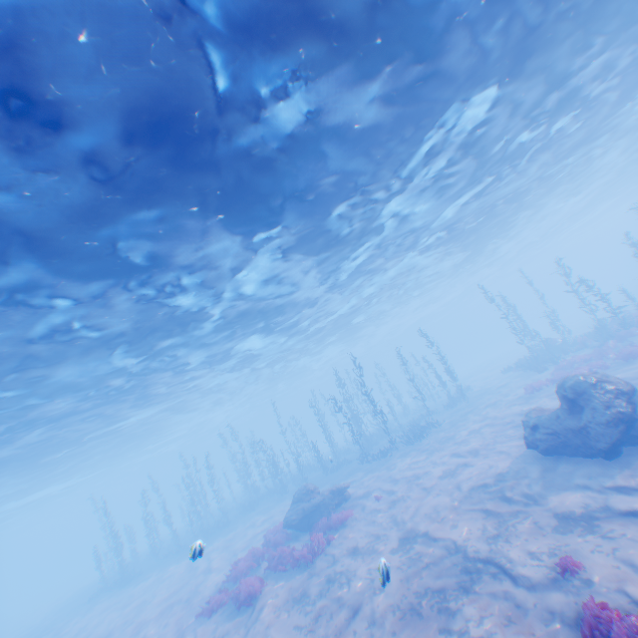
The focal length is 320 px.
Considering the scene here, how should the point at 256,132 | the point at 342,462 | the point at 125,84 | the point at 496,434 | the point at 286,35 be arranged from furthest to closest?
1. the point at 342,462
2. the point at 496,434
3. the point at 256,132
4. the point at 286,35
5. the point at 125,84

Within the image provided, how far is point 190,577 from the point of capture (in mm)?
19641

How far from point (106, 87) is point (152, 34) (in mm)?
1380

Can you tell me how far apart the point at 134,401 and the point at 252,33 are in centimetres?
2681

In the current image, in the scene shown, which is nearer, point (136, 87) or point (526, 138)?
point (136, 87)

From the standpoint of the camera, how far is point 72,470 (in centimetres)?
3944

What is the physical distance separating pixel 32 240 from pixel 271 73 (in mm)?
7689

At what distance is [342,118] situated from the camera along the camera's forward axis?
32.3ft

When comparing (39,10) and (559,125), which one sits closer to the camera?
(39,10)

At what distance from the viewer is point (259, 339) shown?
27.0m

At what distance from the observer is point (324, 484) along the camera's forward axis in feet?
83.6

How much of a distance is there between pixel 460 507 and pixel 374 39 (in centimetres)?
1474

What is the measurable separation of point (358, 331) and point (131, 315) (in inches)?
1403

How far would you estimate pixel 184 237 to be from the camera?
1137 cm

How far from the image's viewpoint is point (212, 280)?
14883 mm

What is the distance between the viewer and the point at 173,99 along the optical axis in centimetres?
714

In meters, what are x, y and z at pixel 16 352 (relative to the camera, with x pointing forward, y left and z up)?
(12.76, 12.10, -1.34)

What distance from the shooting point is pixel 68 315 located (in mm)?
12211

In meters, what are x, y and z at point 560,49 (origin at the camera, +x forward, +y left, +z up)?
(11.77, -8.92, 9.95)

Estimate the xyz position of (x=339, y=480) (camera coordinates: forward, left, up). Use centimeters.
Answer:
(2427, -155, -1232)

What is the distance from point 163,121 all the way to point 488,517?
14.3 metres

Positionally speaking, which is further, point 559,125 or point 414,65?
point 559,125

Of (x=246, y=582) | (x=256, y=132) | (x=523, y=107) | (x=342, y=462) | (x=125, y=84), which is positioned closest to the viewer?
(x=125, y=84)
